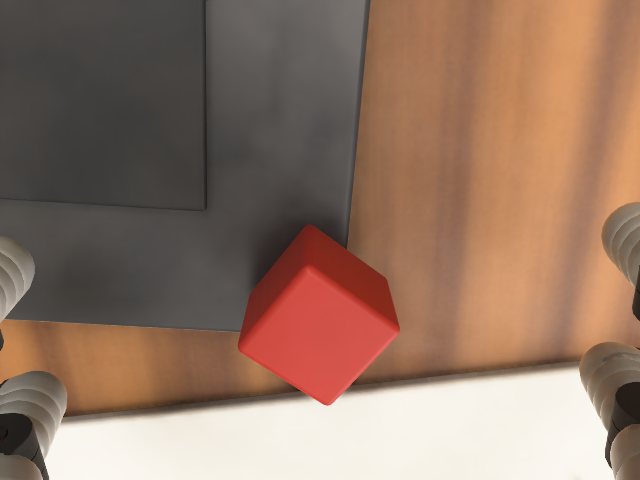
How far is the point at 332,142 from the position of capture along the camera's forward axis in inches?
5.84

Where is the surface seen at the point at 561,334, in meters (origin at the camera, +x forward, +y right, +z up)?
(0.192, 0.083, -0.033)

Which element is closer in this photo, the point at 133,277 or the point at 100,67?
the point at 100,67

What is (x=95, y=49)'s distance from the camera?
13.6 centimetres

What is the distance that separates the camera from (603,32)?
0.509 ft

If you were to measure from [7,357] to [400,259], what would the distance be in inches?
5.52

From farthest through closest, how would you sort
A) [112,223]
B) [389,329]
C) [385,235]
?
[385,235]
[112,223]
[389,329]

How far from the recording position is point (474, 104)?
0.533ft

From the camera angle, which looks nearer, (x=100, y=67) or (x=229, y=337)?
(x=100, y=67)

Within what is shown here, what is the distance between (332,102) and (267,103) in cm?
1.7

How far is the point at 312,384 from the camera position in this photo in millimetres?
141

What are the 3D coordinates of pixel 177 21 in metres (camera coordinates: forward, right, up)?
(0.134, -0.034, 0.053)

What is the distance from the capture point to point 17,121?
0.143m

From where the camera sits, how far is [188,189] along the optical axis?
0.150m

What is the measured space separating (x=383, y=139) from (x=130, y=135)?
7.2 centimetres

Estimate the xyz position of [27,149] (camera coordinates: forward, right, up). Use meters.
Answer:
(0.145, -0.076, 0.024)

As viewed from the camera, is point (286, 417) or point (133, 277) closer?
point (133, 277)

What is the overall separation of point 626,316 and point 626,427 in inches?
3.45

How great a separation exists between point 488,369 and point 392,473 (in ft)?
0.176

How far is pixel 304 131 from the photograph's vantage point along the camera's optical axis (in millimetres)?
147

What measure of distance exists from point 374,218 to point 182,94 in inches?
2.74

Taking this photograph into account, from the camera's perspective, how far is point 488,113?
163 millimetres

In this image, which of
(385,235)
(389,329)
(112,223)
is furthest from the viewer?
(385,235)
